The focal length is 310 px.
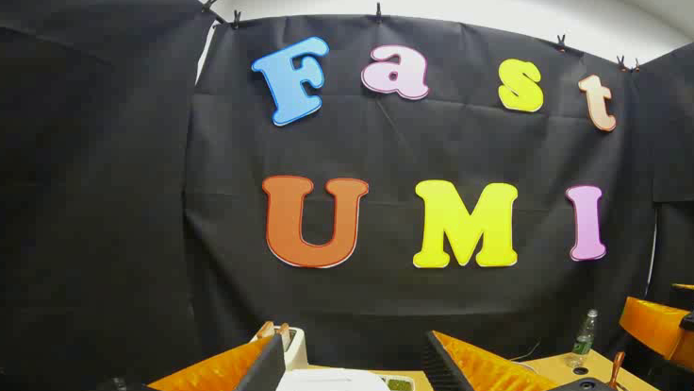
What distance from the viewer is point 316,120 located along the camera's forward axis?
907mm

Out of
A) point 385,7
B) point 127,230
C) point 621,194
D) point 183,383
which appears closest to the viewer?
point 183,383

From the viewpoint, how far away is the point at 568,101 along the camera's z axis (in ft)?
2.712

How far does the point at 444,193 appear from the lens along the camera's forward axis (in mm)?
869

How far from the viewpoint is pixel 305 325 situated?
2.657 ft

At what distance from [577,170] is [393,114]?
2.206ft

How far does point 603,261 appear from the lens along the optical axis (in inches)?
29.96

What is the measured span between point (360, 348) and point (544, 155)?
91.7 centimetres

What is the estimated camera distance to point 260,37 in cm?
92.0

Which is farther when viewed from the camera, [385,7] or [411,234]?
[385,7]

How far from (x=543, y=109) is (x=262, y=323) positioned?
1224 mm

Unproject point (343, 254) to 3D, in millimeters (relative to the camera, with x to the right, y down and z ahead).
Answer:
(-11, 193, 853)

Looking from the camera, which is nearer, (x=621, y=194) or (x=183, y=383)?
(x=183, y=383)

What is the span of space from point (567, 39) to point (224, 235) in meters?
1.604

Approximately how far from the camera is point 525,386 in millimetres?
73

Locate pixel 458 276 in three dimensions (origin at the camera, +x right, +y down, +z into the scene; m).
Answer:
(0.333, 0.273, 0.826)

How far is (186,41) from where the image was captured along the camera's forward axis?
75.0cm

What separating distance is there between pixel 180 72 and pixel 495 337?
1.367 metres

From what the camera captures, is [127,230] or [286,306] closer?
[127,230]

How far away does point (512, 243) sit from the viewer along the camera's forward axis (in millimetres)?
823

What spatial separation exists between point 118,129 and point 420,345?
1.077m

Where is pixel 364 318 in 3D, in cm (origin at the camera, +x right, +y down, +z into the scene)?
(4.7, 40.9, 81.4)

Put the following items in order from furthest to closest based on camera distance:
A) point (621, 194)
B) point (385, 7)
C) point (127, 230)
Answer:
point (385, 7) > point (621, 194) > point (127, 230)
